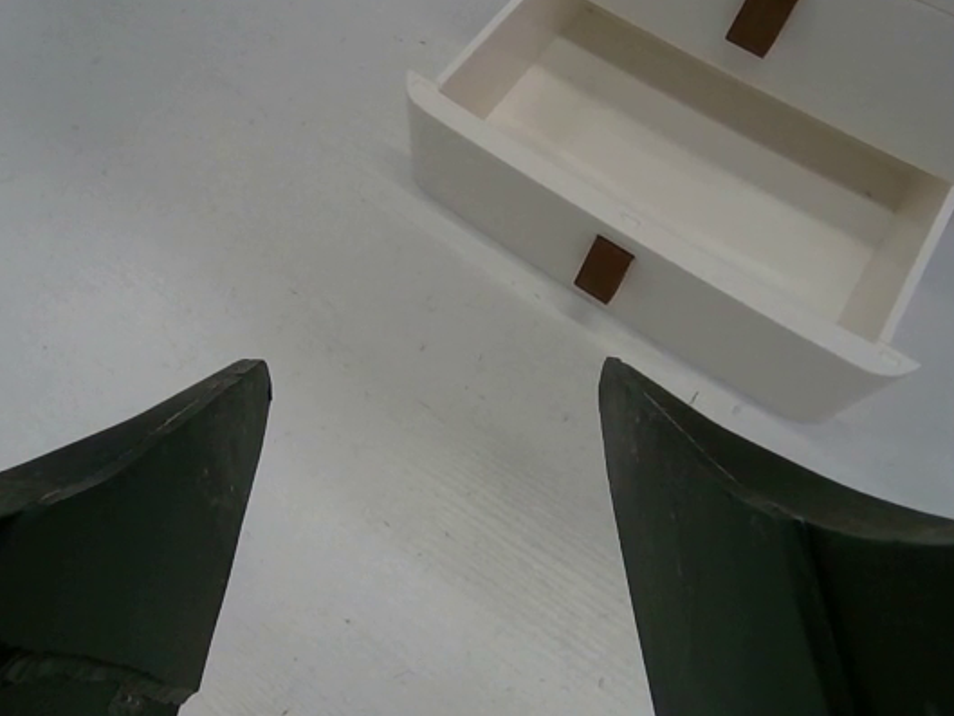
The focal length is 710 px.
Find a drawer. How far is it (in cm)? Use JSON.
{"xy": [760, 240], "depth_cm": 39.8}
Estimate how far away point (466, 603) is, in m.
0.32
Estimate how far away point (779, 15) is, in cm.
30.9
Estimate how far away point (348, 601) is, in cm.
32.0
